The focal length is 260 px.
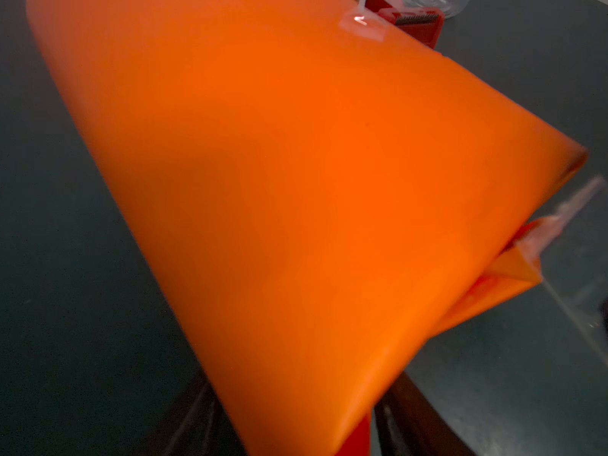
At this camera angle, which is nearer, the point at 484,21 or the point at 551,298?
the point at 551,298

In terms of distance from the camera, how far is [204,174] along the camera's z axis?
0.067 metres

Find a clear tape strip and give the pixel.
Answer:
(564, 213)

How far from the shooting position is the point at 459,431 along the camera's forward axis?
4.48 inches

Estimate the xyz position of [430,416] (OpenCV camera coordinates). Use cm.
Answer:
(3.3, 4.6, 6.9)

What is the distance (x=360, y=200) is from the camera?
2.48 inches

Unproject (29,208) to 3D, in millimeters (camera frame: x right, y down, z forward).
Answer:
(-154, -11, 138)

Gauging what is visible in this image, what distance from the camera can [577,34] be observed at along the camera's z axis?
0.322m

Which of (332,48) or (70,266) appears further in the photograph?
(70,266)

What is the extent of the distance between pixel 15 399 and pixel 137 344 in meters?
0.045

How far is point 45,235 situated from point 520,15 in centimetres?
53.6

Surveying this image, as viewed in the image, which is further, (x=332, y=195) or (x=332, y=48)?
(x=332, y=48)

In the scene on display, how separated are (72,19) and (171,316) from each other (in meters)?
0.125

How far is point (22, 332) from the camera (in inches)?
4.38

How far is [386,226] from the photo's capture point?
2.39 inches

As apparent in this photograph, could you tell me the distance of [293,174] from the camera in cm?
6.6

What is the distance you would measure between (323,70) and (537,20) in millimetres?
434

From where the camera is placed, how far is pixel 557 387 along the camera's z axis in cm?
12.6
